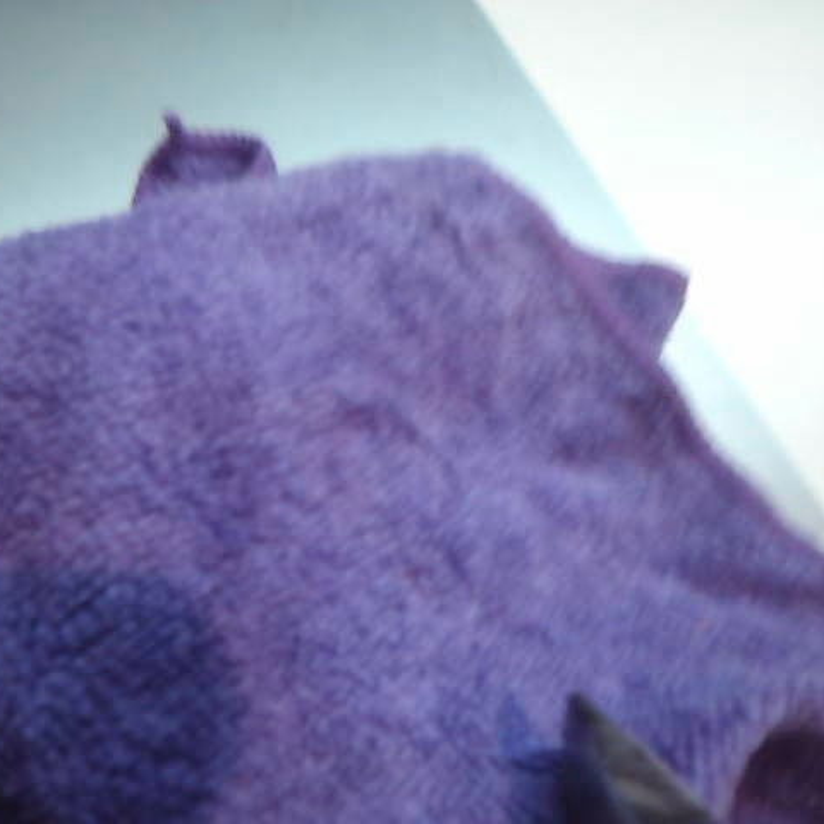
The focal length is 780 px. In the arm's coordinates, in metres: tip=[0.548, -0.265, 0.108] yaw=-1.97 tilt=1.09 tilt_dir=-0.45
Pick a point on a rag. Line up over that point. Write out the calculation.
Rag: pixel (270, 464)
Where the gripper would land: (243, 726)
Gap right in the picture ≈ 0.001 m
Gap up in the picture ≈ 0.036 m
Picture right, in the arm's axes = (cos(yaw), sin(yaw)) = (cos(-1.97), sin(-1.97)) = (-0.389, -0.921)
Picture up, in the arm's axes = (-sin(yaw), cos(yaw)) = (0.921, -0.389)
Move = gap right × picture right + gap up × picture up = 0.001 × (-0.389, -0.921) + 0.036 × (0.921, -0.389) = (0.033, -0.015) m
Target = tip + move = (0.548, -0.265) + (0.033, -0.015) = (0.581, -0.280) m
Length of the move = √(0.033² + (-0.015)²) = 0.036 m
Lined up before moving (within 0.02 m)? 0.036 ≥ 0.02, so no
